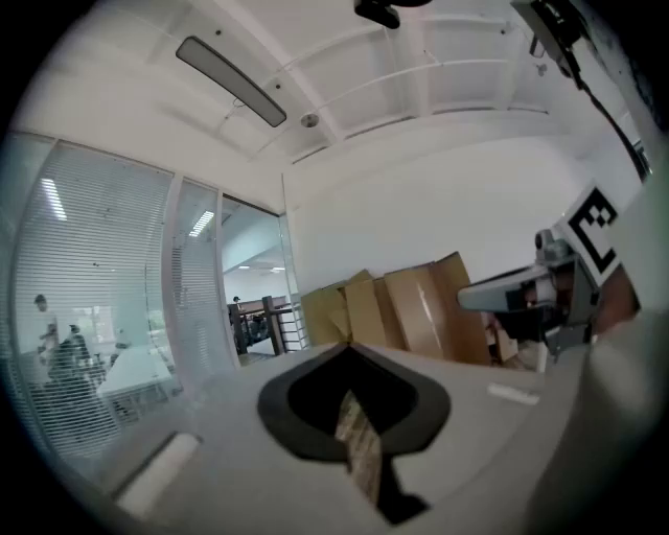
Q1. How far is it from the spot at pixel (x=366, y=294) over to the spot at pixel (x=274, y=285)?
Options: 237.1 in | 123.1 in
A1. 123.1 in

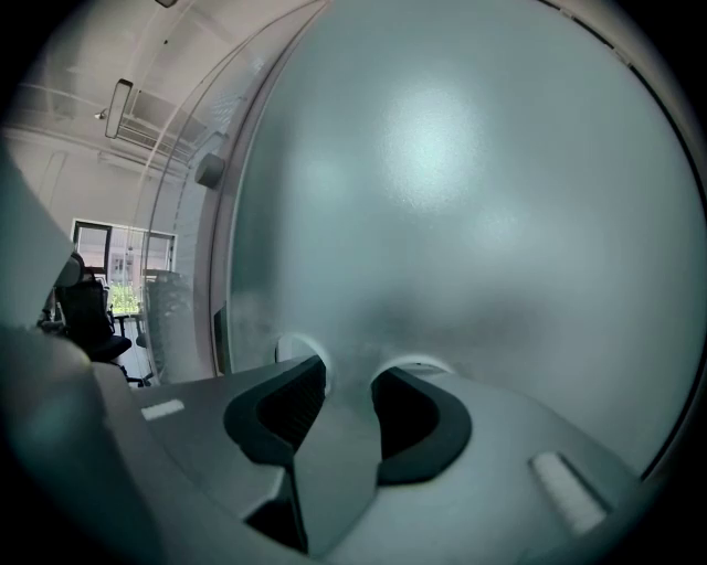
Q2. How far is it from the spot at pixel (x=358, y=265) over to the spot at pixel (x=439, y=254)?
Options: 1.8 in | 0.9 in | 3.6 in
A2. 1.8 in

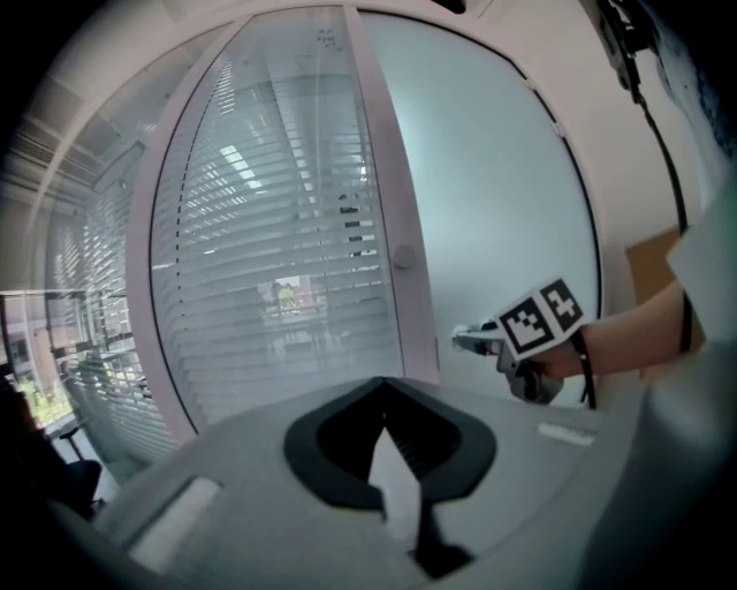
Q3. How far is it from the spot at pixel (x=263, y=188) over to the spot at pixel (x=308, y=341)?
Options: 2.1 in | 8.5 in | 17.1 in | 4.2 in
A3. 8.5 in

